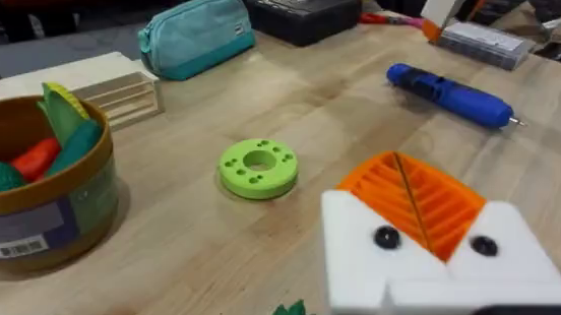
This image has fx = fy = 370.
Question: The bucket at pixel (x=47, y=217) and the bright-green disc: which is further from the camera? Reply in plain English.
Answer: The bright-green disc, it's more distant.

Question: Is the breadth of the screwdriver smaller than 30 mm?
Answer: No.

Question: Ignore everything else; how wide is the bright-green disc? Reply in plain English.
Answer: Just about 85 mm.

